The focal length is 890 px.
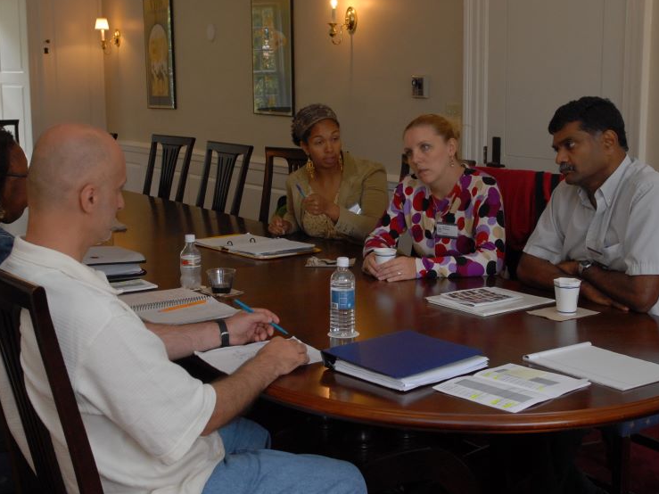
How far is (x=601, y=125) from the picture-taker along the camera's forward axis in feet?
8.51

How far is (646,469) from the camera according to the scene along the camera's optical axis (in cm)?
317

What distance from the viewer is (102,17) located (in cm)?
822

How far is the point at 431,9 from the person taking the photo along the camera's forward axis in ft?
15.7

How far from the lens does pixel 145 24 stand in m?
7.59

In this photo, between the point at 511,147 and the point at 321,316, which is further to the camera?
the point at 511,147

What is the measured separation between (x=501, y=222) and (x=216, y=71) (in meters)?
4.31

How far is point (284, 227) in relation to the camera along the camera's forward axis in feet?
12.1

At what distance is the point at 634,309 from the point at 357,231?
1395 millimetres

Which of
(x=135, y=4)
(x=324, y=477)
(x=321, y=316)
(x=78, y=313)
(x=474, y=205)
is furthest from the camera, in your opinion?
(x=135, y=4)

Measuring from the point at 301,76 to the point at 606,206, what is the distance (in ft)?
11.5

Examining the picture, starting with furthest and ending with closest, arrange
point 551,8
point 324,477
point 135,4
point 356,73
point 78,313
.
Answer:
point 135,4 > point 356,73 > point 551,8 > point 324,477 > point 78,313

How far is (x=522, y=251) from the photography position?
9.65 feet

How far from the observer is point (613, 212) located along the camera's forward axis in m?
2.61

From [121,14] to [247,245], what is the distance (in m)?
5.31

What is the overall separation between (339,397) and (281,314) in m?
0.64

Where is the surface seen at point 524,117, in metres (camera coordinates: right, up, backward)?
(0.95, 0.63, -4.32)

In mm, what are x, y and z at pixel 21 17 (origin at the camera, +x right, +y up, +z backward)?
(-2745, 2049, -7907)

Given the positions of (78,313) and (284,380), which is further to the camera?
(284,380)

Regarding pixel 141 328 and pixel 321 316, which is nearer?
pixel 141 328

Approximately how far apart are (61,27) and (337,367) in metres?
6.97

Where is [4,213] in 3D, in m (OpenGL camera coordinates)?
(-0.90, 0.09, -2.47)

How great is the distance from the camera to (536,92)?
4.24 m
